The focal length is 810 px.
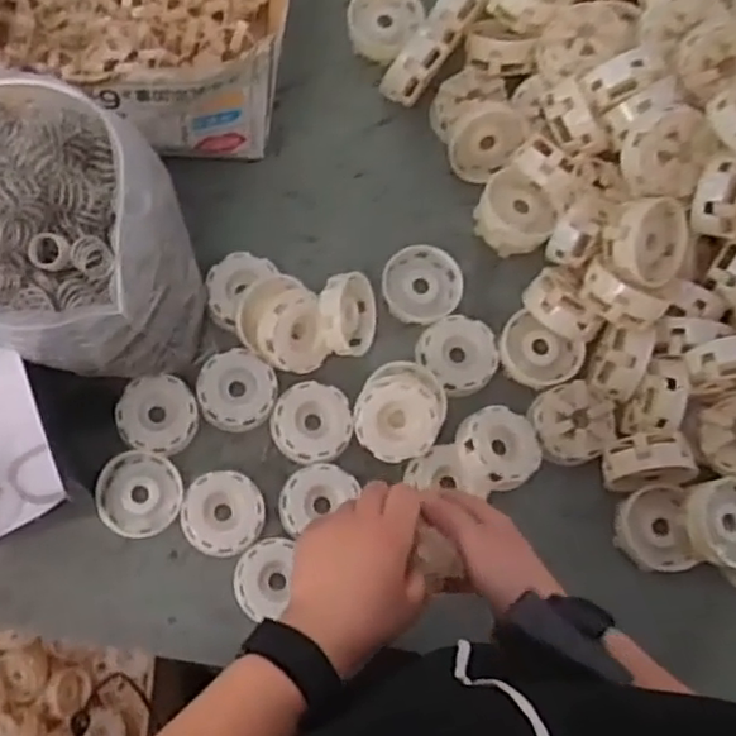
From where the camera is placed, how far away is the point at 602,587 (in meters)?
0.730

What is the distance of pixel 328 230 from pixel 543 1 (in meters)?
0.280

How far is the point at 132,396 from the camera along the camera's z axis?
25.75 inches

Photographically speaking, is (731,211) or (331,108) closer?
(731,211)

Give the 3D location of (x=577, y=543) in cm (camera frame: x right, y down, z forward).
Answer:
(17.8, 15.4, 73.2)

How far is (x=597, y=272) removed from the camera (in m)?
0.678

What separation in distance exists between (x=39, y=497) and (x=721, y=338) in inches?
21.98

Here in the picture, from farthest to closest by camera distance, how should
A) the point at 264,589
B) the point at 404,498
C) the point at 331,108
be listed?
the point at 331,108
the point at 264,589
the point at 404,498

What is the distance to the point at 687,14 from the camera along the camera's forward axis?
70.6 cm

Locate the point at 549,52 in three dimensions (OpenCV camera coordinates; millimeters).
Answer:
(150, -269, 736)

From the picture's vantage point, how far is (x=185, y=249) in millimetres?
610

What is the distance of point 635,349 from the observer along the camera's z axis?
686mm

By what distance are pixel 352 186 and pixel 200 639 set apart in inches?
16.36

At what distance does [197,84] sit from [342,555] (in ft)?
1.158

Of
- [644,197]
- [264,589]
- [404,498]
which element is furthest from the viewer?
[644,197]

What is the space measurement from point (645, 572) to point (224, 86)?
517 millimetres

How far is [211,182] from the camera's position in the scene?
28.86 inches

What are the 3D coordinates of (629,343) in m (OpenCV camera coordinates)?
(0.205, -0.018, 0.687)

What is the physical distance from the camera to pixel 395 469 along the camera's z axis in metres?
0.685

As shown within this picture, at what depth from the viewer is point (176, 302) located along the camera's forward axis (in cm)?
62.5

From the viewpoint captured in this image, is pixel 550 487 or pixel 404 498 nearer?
pixel 404 498

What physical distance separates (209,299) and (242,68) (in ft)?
0.613

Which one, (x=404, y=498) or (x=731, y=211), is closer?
(x=404, y=498)
